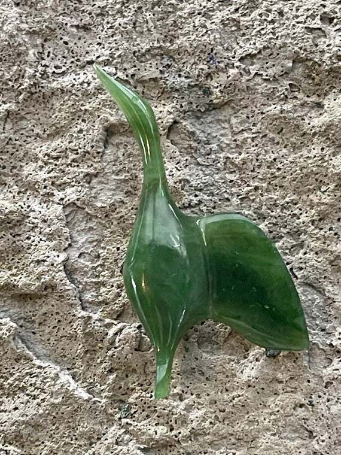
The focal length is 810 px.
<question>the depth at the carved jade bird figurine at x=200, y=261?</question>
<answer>~18.3 cm.</answer>
